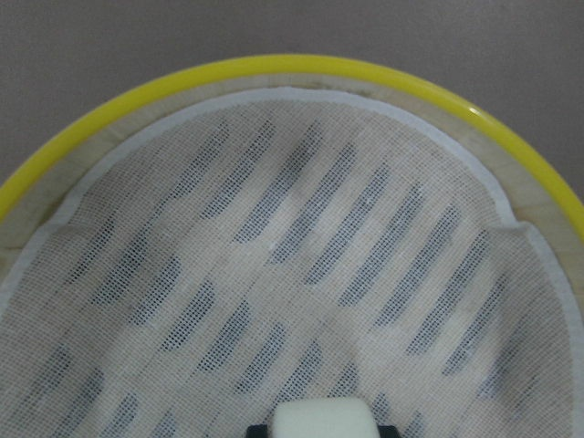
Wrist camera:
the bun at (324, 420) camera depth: 13.9 cm
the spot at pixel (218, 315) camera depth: 16.0 cm
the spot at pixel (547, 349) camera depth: 15.7 cm
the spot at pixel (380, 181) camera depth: 16.3 cm
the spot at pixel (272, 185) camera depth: 16.3 cm
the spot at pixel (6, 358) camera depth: 14.3 cm
